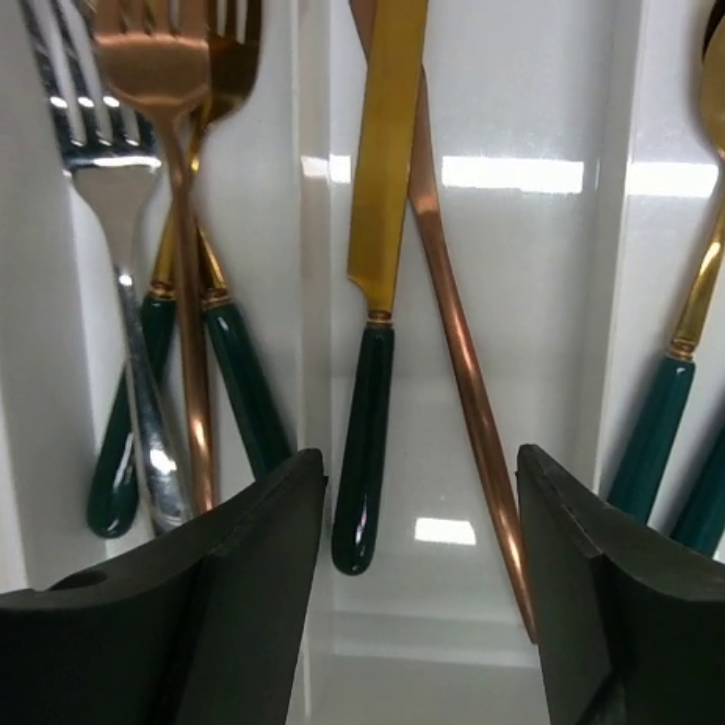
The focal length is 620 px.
Question: How far must the jaws travel forward to reach the level of the knife at pixel [398, 27]? In centimeters, please. A rough figure will do. Answer in a sentence.
Answer: Counting only the direction the gripper points, the knife at pixel [398, 27] is ahead of the jaw tips by 10 cm.

Question: aim check on the knife at pixel [398, 27], tolerance 4.9 cm
(yes/no)
Answer: no

